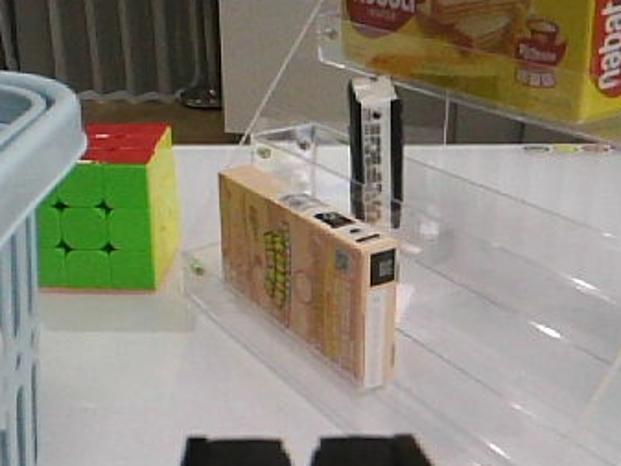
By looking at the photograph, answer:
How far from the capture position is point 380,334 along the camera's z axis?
47.5cm

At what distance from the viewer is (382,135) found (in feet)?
1.60

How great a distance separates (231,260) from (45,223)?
12.2cm

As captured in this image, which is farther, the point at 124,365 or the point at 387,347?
the point at 124,365

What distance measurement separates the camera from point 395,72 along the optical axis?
546 millimetres

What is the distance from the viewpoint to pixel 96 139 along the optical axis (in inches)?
24.22

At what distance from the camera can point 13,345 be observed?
334mm

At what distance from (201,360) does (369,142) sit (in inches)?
6.26

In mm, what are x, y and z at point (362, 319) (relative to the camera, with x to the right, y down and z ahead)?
(27, 45, 466)

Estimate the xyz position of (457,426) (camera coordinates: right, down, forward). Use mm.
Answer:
(75, 99, 464)

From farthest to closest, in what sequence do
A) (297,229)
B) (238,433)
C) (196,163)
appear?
(196,163)
(297,229)
(238,433)

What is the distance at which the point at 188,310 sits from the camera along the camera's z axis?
582mm

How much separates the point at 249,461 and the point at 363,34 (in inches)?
19.02

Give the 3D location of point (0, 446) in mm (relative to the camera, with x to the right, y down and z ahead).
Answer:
(-117, 81, 339)

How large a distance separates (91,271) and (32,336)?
23.7 centimetres

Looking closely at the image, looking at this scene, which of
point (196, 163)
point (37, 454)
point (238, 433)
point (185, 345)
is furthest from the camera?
point (196, 163)

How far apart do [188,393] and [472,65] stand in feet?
0.77

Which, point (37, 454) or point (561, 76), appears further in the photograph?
point (561, 76)

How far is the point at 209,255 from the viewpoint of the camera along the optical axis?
1.999 feet

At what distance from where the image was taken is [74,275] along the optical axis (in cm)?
59.7

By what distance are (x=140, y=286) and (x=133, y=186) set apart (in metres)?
0.07

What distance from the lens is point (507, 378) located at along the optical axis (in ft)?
1.66

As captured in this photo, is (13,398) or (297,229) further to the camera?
(297,229)
